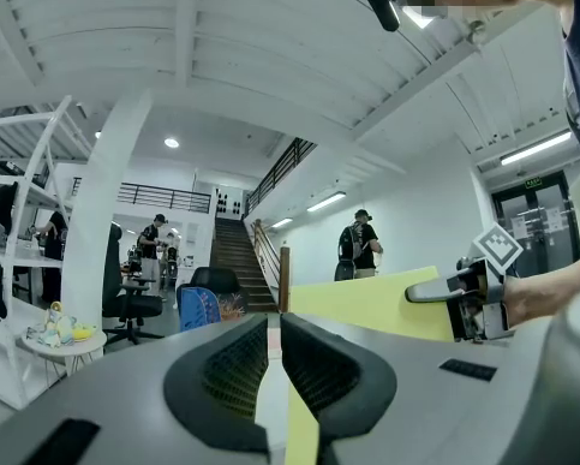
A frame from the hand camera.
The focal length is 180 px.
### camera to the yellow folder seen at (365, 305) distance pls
It's roughly 0.25 m from the lens.

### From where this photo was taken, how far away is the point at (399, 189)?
I'd say 2.72 m.

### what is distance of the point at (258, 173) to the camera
I'd say 7.30 m.

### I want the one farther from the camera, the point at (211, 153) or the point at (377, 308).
The point at (211, 153) is further away.

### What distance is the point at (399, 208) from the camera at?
About 2.72 m.

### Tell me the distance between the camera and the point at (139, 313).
Maybe 1.13 m.

